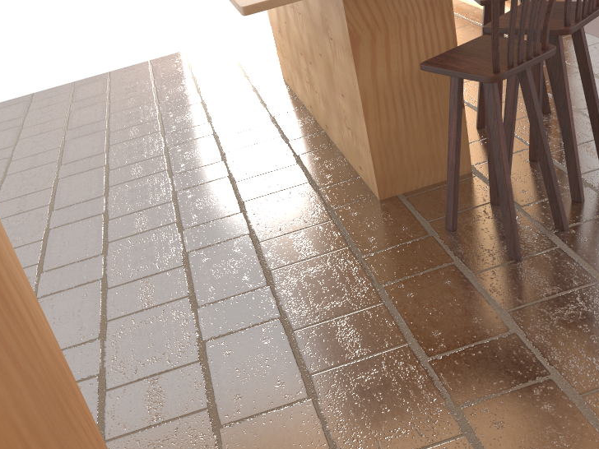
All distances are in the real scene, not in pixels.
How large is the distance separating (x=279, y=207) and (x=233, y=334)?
1111 millimetres

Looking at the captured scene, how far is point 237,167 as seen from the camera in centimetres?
474

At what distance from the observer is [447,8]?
140 inches

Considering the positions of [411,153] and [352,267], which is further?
[411,153]

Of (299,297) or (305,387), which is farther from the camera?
(299,297)

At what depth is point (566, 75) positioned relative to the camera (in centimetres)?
330

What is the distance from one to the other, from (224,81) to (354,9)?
10.3 ft

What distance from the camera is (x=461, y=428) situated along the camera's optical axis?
8.11 ft

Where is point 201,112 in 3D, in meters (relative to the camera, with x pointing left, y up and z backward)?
(0.79, 0.91, -5.85)

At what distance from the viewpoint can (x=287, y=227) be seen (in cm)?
391

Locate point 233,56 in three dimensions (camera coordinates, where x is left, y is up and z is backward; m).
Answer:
(0.65, 1.65, -7.09)

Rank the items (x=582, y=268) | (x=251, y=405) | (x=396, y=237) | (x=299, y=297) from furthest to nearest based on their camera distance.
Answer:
(x=396, y=237) → (x=299, y=297) → (x=582, y=268) → (x=251, y=405)

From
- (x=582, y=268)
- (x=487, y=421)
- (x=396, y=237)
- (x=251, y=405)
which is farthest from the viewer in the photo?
(x=396, y=237)

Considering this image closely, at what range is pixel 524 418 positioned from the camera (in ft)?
8.05

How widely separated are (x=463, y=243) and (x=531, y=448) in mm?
1238

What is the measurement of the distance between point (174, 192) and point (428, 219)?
1.72 metres

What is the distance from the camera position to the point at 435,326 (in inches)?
116

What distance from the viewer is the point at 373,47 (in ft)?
11.7

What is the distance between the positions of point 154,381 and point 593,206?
2.15 meters

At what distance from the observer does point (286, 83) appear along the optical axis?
601cm

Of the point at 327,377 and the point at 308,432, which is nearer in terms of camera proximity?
the point at 308,432

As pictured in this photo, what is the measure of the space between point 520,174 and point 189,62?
4273 mm

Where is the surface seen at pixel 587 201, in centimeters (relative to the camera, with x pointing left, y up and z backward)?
(-137, 11, -351)
